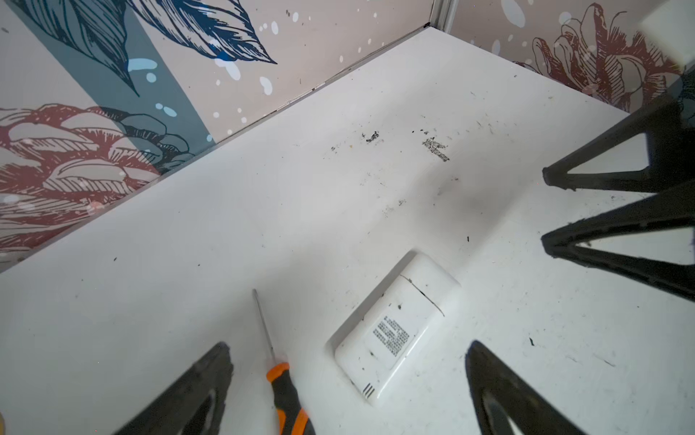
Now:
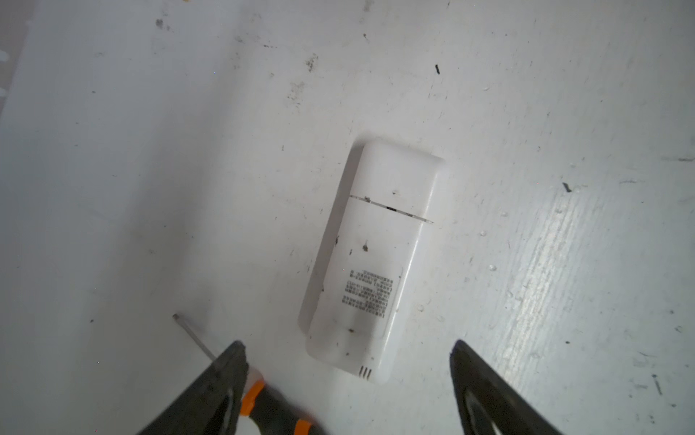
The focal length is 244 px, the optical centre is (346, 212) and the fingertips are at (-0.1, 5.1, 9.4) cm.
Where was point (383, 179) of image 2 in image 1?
[422, 275]
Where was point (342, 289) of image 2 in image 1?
[376, 324]
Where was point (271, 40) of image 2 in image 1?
[385, 182]
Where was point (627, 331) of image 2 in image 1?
out of view
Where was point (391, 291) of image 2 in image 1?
[406, 342]
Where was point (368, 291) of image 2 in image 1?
[391, 334]
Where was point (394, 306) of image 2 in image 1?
[405, 353]
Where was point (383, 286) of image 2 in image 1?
[402, 336]
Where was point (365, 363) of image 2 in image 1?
[372, 382]
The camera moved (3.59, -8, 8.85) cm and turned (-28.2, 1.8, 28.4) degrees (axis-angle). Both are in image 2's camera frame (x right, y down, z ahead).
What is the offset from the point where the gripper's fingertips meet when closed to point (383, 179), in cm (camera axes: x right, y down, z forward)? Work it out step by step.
Match in image 1: (422, 275)
Lens distortion: small, but non-square pixels can throw off triangulation
Depth ~ 14.4 cm
Right of the camera = (x - centre x) * depth / focal length = (383 - 346) * 14.4 / 244 = 2.2 cm
Down from the camera = (y - centre y) * depth / focal length = (179 - 212) * 14.4 / 244 = -1.9 cm
From the fingertips = (right, down, depth) - fingertips = (2.2, -1.9, 14.4) - (-0.1, 5.1, 9.4) = (2.3, -7.0, 5.0) cm
Between the fingers? no
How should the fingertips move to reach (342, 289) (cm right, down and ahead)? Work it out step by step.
Match in image 1: (376, 324)
Lens distortion: small
Without the rotation = (376, 324) rotated by (28.2, -1.8, -28.4) degrees = (384, 178)
Disparity in y = 178 - 289 = -111 px
Pixels from centre = 178 - 212 = -34 px
Depth = (focal length * move down - pixels from centre * move ahead) / disparity = (244 * (-8) - (-34) * 8.85) / (-111) = (-1952 - (-300.9)) / (-111) = -1651.1 / (-111) = 14.9 cm
Right of the camera ~ -0.2 cm
Down from the camera ~ 4.4 cm
From the fingertips = (right, down, depth) - fingertips = (-0.2, 4.4, 14.9) - (-0.1, 5.1, 9.4) = (-0.1, -0.7, 5.5) cm
Between the fingers? no
